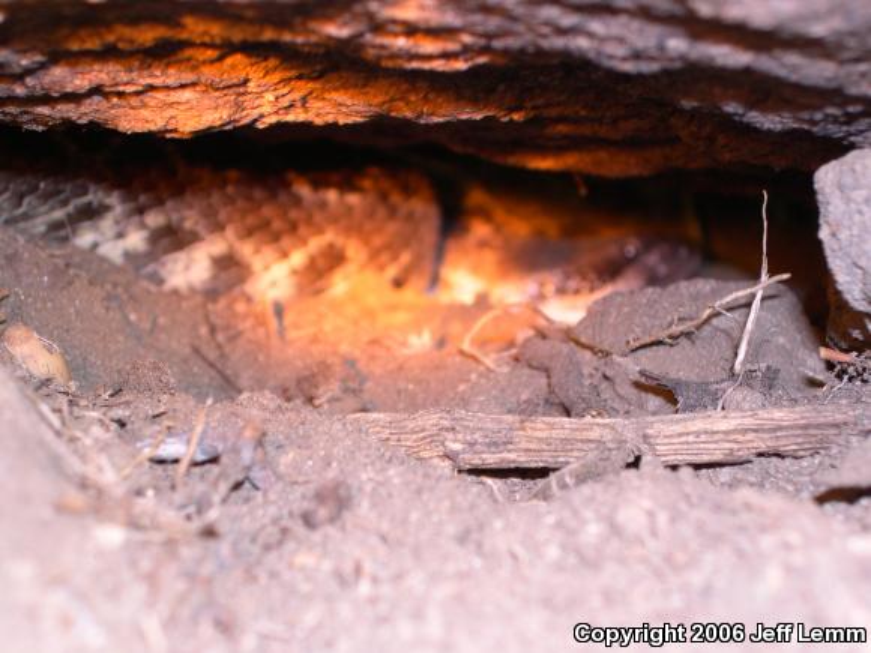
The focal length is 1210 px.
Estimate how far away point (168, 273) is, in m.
0.324
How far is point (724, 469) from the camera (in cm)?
22.6
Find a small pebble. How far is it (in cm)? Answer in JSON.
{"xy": [179, 451], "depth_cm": 21.0}
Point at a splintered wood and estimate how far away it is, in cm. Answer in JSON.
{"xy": [632, 436], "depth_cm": 22.7}
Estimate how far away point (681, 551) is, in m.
0.185
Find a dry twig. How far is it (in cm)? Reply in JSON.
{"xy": [756, 296], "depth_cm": 25.2}
